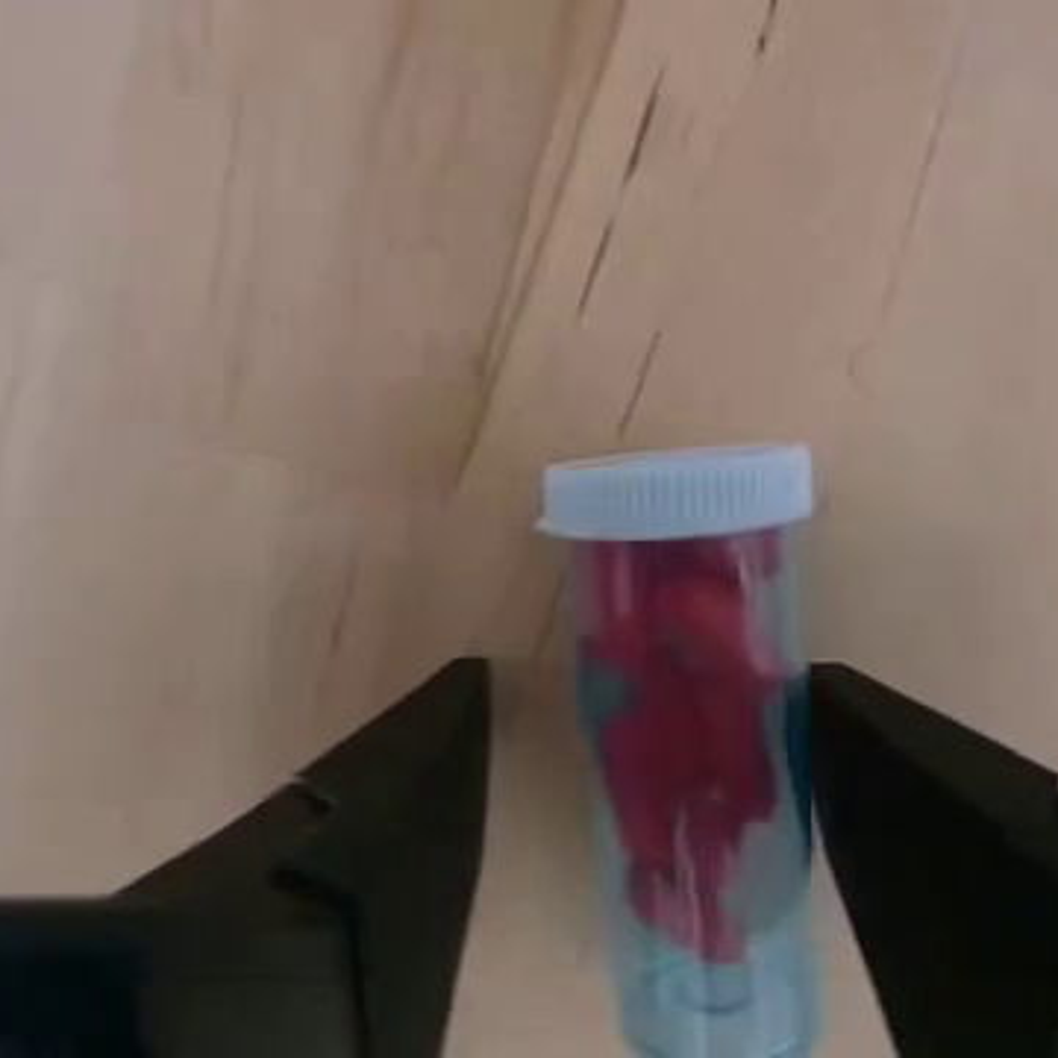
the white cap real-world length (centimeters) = 2.4
